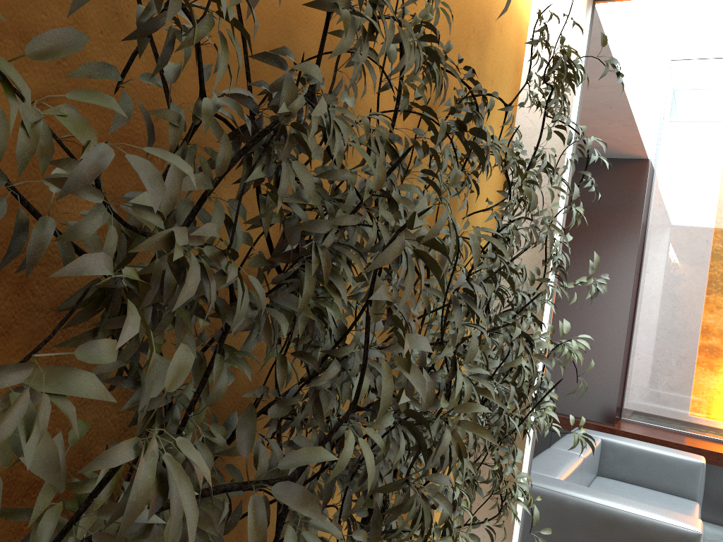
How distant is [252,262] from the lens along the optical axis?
977mm

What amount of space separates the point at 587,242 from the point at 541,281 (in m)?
3.60

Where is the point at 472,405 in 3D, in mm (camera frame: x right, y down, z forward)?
(195, 235, 1095)

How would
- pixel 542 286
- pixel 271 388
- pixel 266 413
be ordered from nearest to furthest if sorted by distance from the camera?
1. pixel 266 413
2. pixel 271 388
3. pixel 542 286

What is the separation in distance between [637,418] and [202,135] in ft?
18.8

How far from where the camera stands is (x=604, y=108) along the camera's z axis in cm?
439

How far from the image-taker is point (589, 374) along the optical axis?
567 centimetres

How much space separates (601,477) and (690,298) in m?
2.12

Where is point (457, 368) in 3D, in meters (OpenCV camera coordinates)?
(0.19, 0.19, 1.21)

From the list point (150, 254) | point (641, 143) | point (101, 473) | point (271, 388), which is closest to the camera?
point (101, 473)

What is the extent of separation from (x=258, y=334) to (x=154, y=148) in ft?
1.42

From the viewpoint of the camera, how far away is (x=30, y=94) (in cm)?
60

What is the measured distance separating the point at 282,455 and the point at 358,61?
71 cm

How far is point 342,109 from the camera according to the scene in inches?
42.4

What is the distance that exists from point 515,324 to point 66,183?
3.98 ft

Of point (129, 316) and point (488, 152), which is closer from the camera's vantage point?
point (129, 316)

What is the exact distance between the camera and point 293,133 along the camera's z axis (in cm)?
95

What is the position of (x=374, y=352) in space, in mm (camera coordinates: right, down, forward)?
(25, 156, 1196)

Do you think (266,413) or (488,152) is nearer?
(266,413)

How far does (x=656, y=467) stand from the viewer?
14.6ft

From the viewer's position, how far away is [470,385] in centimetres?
120

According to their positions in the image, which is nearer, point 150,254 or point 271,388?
point 150,254

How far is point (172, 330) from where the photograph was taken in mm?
1205
